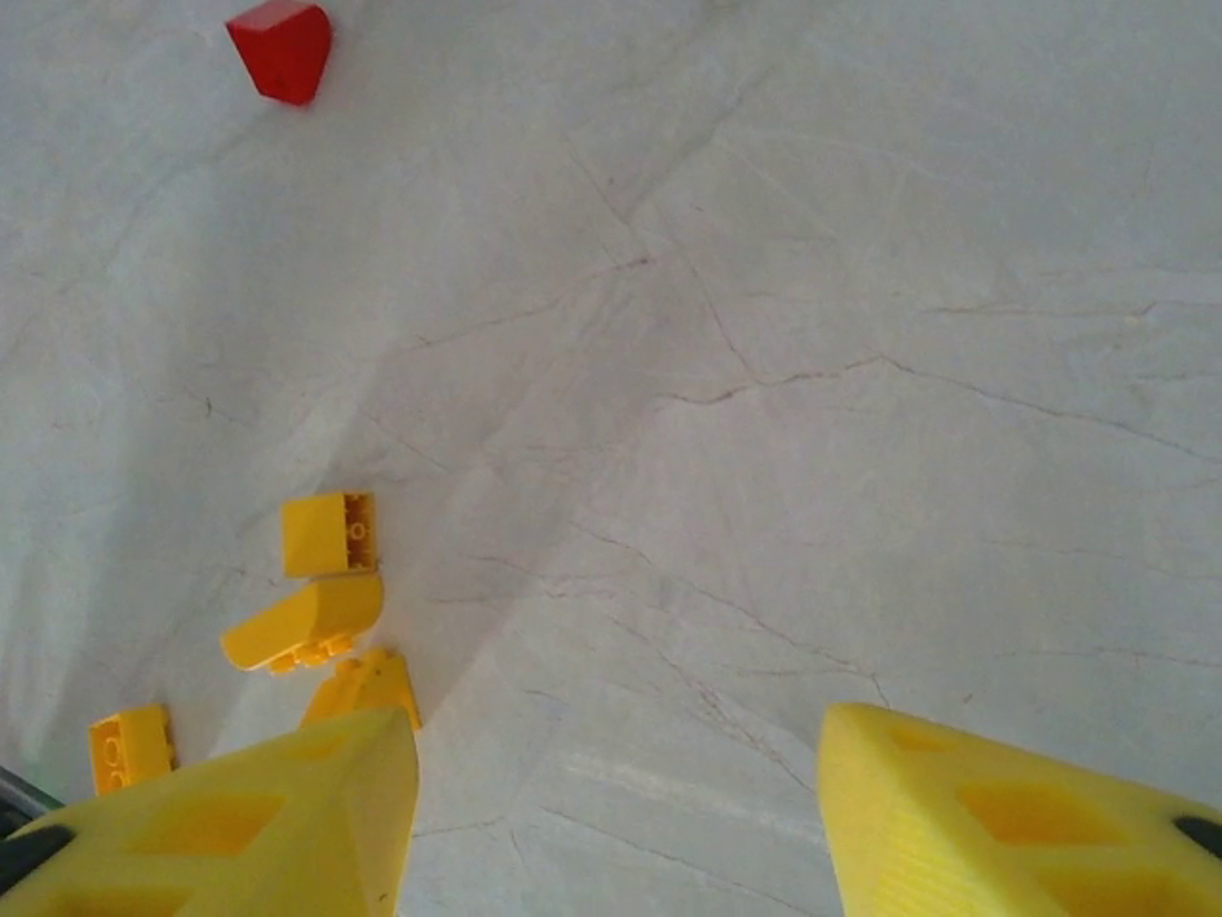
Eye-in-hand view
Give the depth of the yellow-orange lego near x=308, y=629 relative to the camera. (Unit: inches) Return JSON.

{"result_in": 10.8}

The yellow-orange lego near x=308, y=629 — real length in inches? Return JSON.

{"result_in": 2.4}

